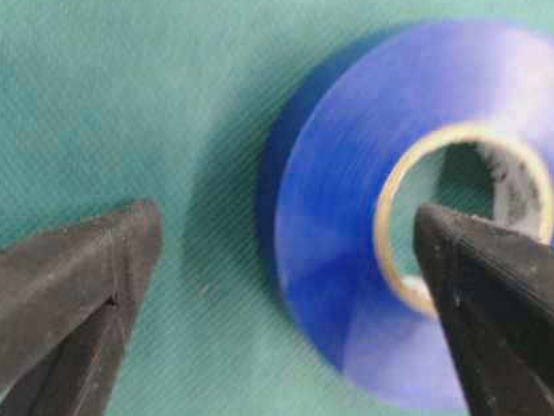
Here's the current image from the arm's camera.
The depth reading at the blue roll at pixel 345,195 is 0.149 m.
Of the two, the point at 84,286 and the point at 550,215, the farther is the point at 550,215.
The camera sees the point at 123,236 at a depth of 0.148 m.
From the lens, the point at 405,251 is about 0.172 m away.
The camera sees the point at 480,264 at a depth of 0.129 m.
